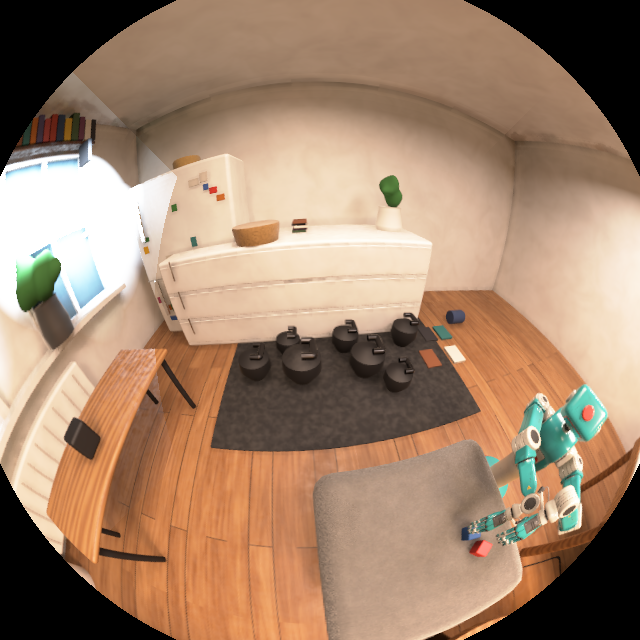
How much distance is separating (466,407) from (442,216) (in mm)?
2300

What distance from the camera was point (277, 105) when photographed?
4.534ft

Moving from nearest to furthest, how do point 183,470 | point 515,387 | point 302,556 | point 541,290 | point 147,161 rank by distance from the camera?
1. point 302,556
2. point 183,470
3. point 515,387
4. point 147,161
5. point 541,290

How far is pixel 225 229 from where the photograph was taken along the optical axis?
1.629 metres

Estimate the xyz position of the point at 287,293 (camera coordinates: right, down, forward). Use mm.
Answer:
(-269, -219, 1725)

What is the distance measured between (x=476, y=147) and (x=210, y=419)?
4260 millimetres

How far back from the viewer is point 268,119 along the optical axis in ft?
4.845

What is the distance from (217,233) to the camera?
1638 millimetres

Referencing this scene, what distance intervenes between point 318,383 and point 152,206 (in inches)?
88.57

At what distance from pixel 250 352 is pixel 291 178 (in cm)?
182.8

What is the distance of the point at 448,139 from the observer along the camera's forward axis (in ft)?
5.246

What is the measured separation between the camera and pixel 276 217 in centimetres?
215.3

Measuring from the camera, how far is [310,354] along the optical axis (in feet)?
4.552

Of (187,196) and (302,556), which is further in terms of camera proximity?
(187,196)

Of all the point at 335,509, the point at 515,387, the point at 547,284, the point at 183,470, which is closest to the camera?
the point at 335,509

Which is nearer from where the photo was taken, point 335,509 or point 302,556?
point 335,509

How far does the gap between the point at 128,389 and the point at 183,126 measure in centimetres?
270.9

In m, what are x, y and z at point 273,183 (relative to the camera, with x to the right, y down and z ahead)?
(-0.505, -1.482, 1.926)

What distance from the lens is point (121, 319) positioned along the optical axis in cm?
159.2

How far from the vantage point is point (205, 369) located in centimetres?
171.8

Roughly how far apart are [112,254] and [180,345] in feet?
4.360

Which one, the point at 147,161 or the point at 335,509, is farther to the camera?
the point at 147,161

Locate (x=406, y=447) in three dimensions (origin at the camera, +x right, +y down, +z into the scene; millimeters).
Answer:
(554, 816, 1104)
